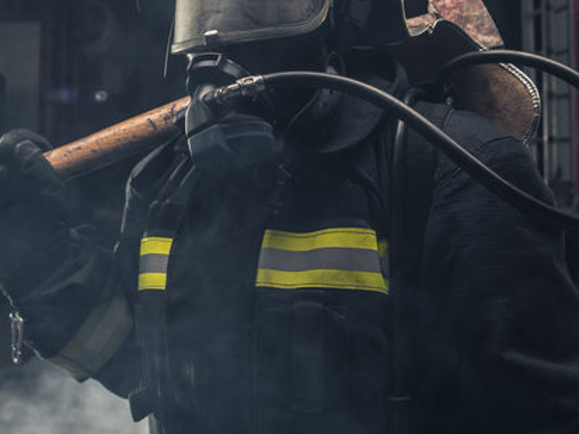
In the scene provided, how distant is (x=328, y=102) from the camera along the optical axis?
120cm

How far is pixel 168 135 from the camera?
56.7 inches

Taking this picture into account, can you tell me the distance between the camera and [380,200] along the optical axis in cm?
115

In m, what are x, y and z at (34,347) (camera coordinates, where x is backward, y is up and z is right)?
(-1.47, -0.28, -0.55)

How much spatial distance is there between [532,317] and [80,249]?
931 millimetres

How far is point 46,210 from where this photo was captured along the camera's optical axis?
140cm

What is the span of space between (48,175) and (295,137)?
1.79 feet

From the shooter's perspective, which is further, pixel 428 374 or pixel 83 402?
pixel 83 402

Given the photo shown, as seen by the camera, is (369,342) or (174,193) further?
(174,193)

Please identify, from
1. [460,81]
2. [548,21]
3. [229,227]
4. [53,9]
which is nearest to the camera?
[229,227]

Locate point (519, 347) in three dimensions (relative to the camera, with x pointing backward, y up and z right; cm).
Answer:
(-104, -20, 35)

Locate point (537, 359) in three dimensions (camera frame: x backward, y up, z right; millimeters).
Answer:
(-1035, -211, 370)

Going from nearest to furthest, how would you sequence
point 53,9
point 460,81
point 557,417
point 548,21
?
1. point 557,417
2. point 460,81
3. point 548,21
4. point 53,9

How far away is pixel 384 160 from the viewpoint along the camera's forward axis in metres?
1.17

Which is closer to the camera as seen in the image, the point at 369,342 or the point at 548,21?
the point at 369,342

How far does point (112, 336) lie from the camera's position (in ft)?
4.92

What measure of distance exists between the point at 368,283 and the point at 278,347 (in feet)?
0.60

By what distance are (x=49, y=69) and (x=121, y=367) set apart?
7.18 meters

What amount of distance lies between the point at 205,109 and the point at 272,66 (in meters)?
0.18

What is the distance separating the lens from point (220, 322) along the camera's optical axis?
118cm

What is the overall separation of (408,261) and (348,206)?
0.13 m

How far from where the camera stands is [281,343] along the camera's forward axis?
1.12 m

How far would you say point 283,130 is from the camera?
1.22 metres
